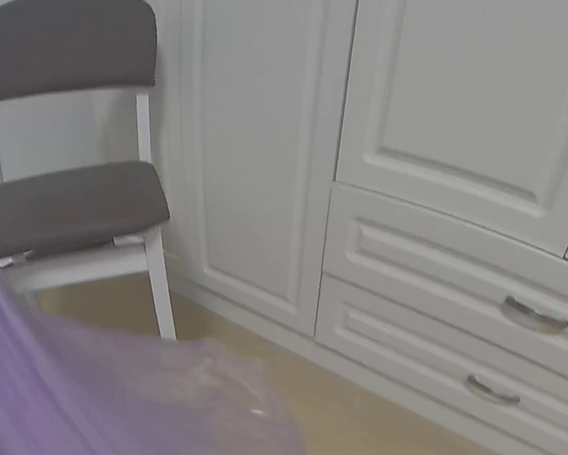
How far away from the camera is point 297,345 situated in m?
0.861

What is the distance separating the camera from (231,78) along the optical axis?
2.441ft

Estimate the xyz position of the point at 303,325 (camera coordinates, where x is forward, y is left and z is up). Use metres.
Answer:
(0.825, -0.044, -0.221)

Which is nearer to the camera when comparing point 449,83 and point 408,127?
point 449,83

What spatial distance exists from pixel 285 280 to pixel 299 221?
0.147 metres

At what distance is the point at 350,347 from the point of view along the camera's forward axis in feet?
2.489

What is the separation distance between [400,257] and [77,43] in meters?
0.748

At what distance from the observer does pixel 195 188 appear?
899 millimetres

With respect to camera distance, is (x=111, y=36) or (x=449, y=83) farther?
(x=111, y=36)

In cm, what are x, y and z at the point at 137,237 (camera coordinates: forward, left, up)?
(54.5, 21.7, -0.6)

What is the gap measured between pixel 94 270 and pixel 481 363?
2.191 feet

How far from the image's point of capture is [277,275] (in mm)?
825

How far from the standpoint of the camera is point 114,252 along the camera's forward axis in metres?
0.524

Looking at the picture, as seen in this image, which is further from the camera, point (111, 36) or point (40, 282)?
point (111, 36)

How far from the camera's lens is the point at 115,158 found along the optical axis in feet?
3.489

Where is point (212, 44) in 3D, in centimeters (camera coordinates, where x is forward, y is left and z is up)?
(74.6, 14.3, 37.1)

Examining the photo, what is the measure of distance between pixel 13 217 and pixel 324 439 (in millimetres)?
670

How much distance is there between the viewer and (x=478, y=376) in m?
0.587

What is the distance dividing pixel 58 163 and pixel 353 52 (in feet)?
3.479

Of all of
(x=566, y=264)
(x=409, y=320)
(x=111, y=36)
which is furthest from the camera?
(x=111, y=36)

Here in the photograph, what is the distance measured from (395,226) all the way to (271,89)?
1.096ft

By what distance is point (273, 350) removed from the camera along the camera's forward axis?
0.890m

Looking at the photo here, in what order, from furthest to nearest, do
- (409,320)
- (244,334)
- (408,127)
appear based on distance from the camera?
(244,334)
(409,320)
(408,127)
